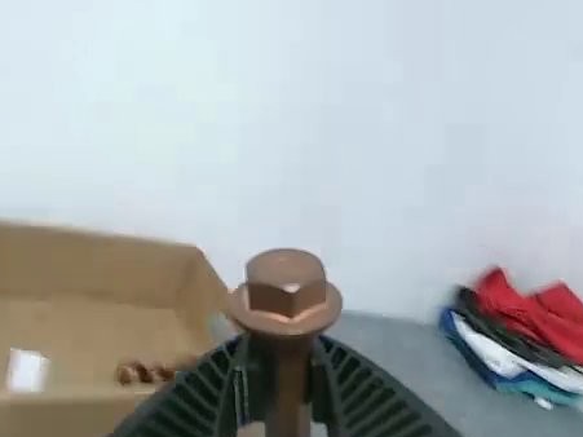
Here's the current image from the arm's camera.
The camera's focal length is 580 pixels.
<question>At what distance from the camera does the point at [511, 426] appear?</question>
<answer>0.618 metres.</answer>
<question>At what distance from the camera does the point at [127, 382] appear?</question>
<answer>0.418 metres.</answer>
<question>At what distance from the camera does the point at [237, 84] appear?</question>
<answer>0.529 metres.</answer>
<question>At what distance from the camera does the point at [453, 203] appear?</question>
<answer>0.701 metres.</answer>
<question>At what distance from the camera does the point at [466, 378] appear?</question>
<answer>0.676 metres.</answer>
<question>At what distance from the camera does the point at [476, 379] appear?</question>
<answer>0.683 metres.</answer>
